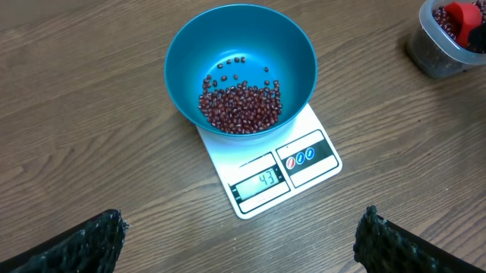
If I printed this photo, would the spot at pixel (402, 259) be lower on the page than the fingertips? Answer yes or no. Yes.
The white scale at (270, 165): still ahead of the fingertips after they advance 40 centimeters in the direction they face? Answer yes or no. No
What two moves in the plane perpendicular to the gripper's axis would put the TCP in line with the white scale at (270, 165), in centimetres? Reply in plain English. The in-plane displacement from the gripper axis to the white scale at (270, 165) amounts to 3.5 centimeters to the right and 10.1 centimeters down.
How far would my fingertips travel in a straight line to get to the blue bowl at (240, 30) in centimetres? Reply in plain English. Measured at the fingertips, my distance to the blue bowl is 28.6 centimeters.
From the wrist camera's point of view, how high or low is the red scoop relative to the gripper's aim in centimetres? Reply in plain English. In the gripper's frame, the red scoop sits relative to its pointing line, up or down, at 7.3 centimeters up.
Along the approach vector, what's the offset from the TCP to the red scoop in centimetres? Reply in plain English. The forward offset of the red scoop from the gripper's fingertips along the tool axis is 29.5 centimeters.
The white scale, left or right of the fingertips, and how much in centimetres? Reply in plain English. To be in line with the white scale, the fingertips should slide 3.5 centimeters to the right.
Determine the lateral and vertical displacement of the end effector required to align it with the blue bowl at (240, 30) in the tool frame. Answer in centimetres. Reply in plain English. The in-plane displacement from the gripper axis to the blue bowl at (240, 30) amounts to 0.5 centimeters to the left and 5.5 centimeters up.
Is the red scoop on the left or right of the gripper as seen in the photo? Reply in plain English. In this image, the red scoop sits on the gripper's right.
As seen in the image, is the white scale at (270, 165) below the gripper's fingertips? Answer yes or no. No.
